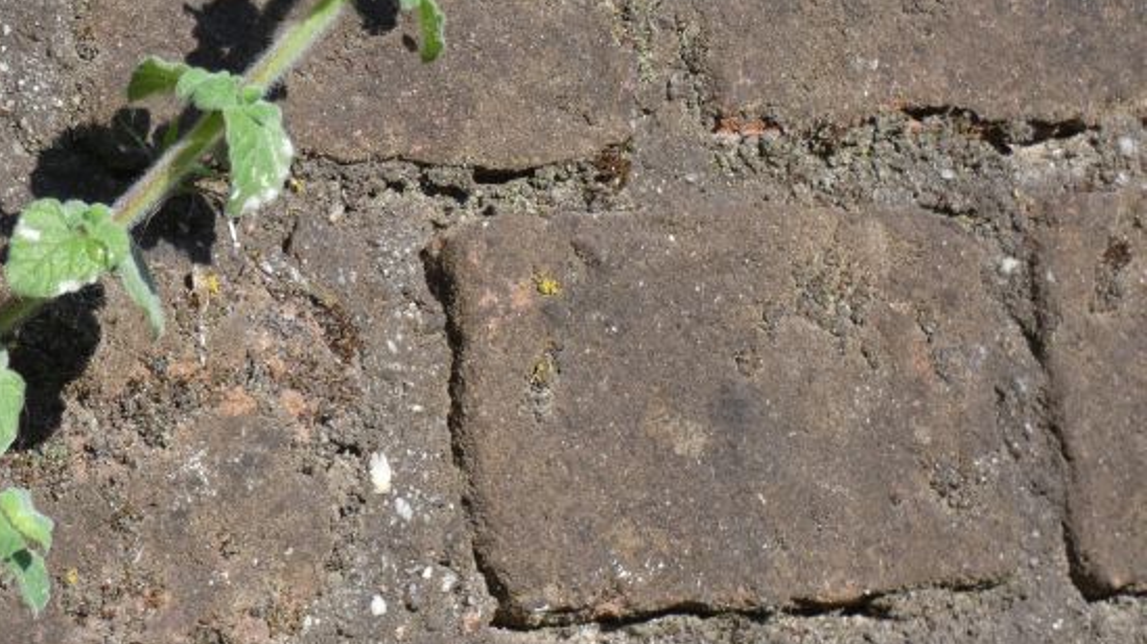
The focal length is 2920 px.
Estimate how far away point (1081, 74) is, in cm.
66.1
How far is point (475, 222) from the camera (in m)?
0.610
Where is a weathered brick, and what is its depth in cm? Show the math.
Position in the image: (730, 406)
Endpoints: (458, 398), (997, 419)
Span in the image = sqrt((997 - 458)^2 + (419 - 398)^2) = 539 px
Real span ≈ 11.4 cm
Distance from the camera = focal length * real span / span in the image = 2920 * 11.4 / 539 = 61.8 cm
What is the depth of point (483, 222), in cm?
61.0
